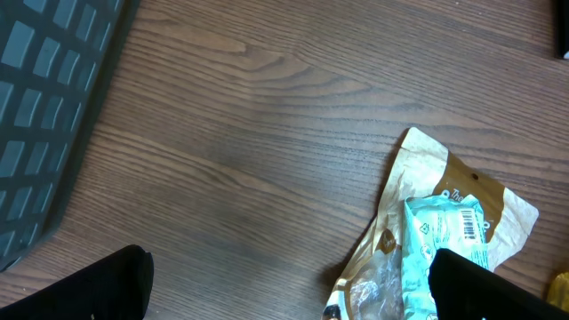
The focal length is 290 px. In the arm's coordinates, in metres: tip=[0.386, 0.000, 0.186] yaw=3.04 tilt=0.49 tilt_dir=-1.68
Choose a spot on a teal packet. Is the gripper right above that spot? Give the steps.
Teal packet: pixel (443, 221)
Going straight down, the gripper lands at: (283, 201)
Gap right in the picture ≈ 0.133 m
Gap up in the picture ≈ -0.011 m
Picture right, in the arm's axes = (cos(yaw), sin(yaw)) = (cos(3.04), sin(3.04)) = (-0.995, 0.101)
Picture up, in the arm's axes = (-sin(yaw), cos(yaw)) = (-0.101, -0.995)
Move = gap right · picture right + gap up · picture up = 0.133 · (-0.995, 0.101) + (-0.011) · (-0.101, -0.995) = (-0.131, 0.024) m
New position = tip + move = (0.386, 0.000) + (-0.131, 0.024) = (0.255, 0.024) m
Distance to move = √((-0.131)² + 0.024²) = 0.133 m
Lined up (within 0.02 m)? 0.133 ≥ 0.02, so no
